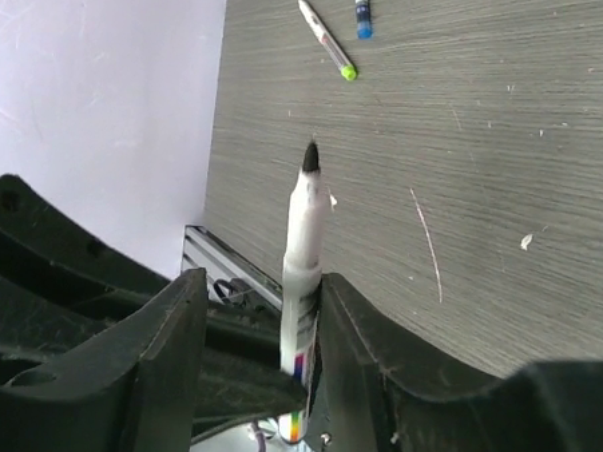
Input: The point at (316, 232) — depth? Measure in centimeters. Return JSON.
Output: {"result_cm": 12.5}
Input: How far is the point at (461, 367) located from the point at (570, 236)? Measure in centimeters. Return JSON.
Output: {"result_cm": 21.0}
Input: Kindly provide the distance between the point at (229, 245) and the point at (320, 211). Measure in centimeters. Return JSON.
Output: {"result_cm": 53.6}
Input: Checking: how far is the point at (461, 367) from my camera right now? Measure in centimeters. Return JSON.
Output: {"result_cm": 8.1}
